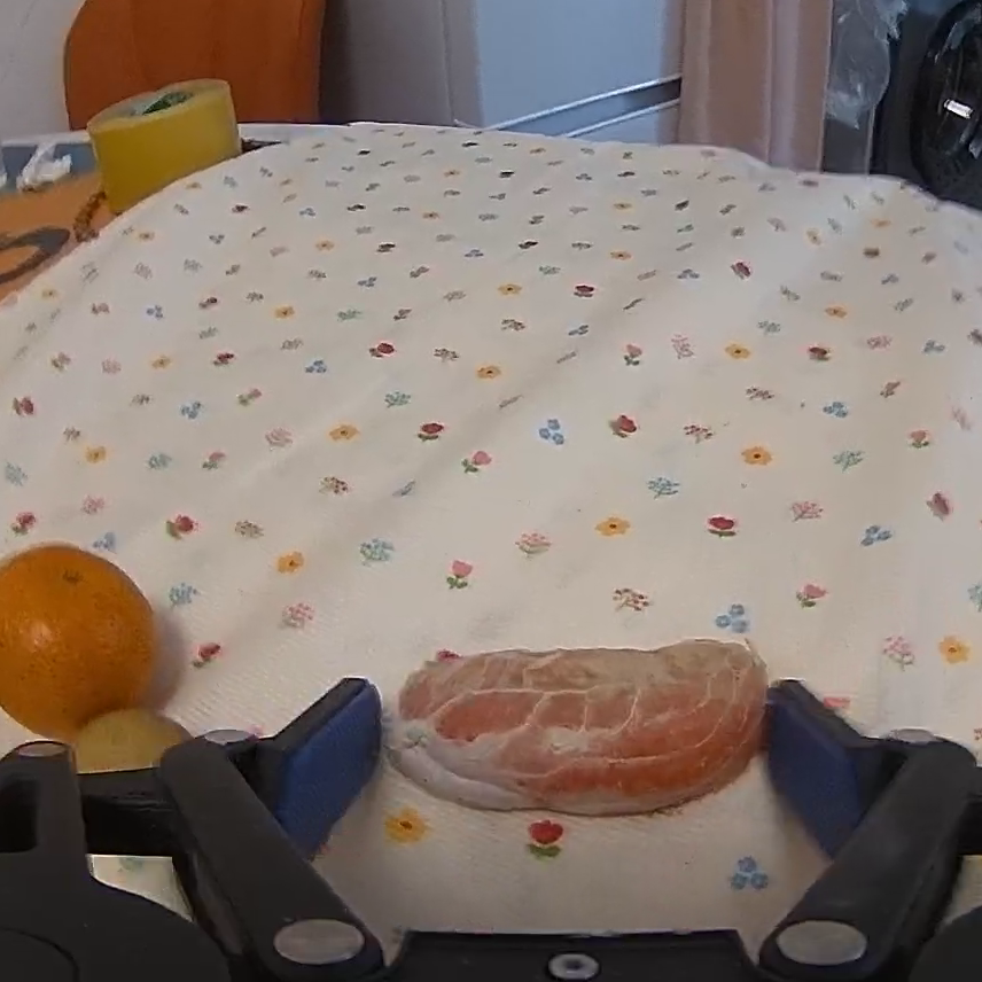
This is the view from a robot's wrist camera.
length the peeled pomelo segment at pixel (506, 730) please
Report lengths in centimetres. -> roughly 6.3 centimetres
